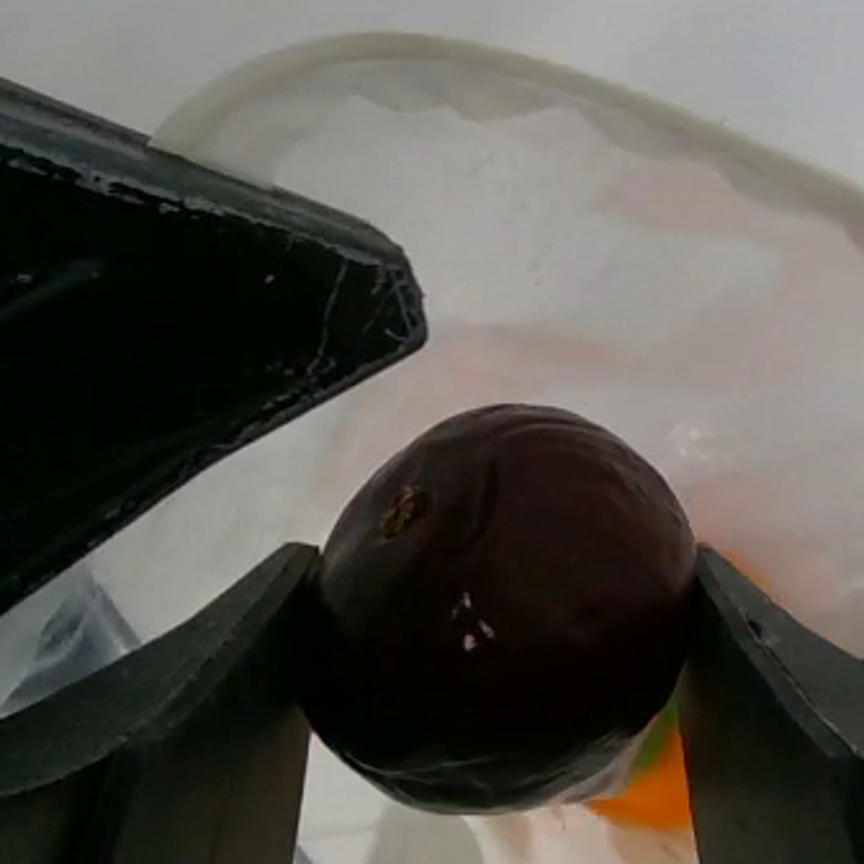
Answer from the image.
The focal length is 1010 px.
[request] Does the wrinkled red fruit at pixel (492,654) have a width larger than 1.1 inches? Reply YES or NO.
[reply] YES
